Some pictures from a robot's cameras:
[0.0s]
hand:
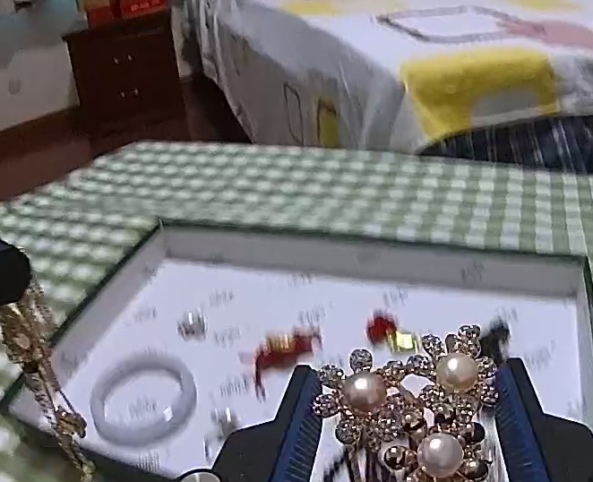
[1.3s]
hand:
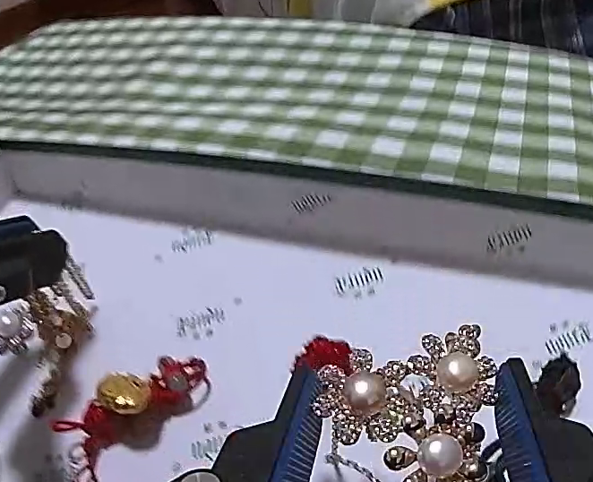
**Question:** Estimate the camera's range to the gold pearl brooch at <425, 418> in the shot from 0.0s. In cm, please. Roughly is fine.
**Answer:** 11 centimetres

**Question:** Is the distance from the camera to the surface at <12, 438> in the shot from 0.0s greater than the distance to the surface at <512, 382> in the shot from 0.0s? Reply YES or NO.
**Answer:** YES

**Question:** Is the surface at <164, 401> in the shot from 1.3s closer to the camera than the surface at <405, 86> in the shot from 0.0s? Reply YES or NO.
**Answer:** YES

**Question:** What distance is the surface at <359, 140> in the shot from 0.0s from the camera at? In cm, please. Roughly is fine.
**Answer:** 72 centimetres

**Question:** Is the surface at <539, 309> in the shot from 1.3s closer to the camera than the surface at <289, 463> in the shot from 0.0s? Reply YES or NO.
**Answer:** NO

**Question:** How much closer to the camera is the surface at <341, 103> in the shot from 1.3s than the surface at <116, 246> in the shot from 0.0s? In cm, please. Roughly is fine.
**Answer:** 17 centimetres

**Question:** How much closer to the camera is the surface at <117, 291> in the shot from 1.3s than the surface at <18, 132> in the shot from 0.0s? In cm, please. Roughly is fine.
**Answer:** 221 centimetres

